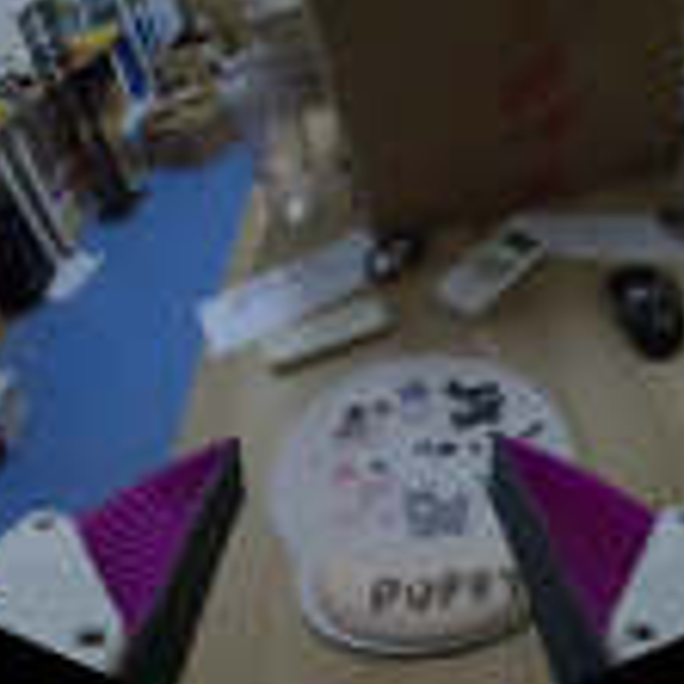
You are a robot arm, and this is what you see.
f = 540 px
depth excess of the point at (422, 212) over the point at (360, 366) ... 3.6 inches
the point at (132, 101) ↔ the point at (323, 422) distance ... 123.4 inches
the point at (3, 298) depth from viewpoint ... 80.6 inches
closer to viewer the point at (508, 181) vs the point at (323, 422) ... the point at (323, 422)
